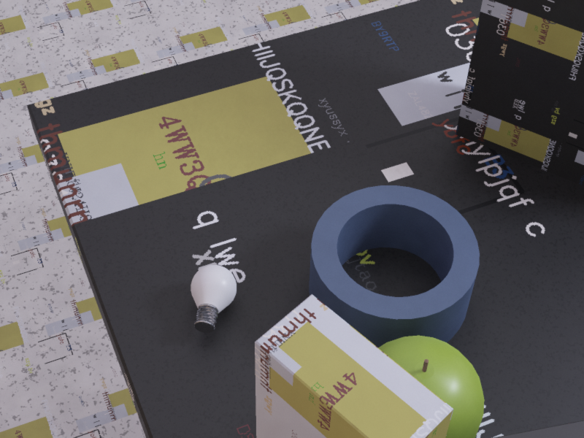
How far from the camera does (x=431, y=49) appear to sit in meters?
0.873

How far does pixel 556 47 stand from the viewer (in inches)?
27.75

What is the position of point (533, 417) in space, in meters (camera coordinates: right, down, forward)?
(0.152, 0.125, 0.659)

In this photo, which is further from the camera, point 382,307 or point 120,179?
point 120,179

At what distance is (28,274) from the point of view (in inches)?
59.81

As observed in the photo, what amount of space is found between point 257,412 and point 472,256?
21.0 centimetres

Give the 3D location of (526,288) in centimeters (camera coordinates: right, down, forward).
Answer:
(16.2, 4.8, 72.1)

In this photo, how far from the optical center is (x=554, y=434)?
56.8 centimetres

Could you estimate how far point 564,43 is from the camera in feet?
2.293

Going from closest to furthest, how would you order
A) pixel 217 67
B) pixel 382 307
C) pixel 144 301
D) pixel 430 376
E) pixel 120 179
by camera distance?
pixel 430 376 → pixel 382 307 → pixel 144 301 → pixel 120 179 → pixel 217 67

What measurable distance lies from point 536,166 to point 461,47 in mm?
141

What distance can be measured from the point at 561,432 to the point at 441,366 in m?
0.075

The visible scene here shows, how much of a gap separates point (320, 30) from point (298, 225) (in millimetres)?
213

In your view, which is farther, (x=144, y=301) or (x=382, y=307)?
(x=144, y=301)

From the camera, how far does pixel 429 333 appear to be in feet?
2.188

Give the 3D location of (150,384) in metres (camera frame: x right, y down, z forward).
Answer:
(-0.090, 0.106, 0.669)

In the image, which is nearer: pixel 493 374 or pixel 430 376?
pixel 430 376

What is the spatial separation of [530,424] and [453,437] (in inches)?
3.41

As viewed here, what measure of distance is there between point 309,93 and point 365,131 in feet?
0.197

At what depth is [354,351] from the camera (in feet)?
1.577

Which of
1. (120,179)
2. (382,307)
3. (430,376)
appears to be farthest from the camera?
(120,179)

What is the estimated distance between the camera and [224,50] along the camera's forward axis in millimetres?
1828

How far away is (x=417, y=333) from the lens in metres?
0.662
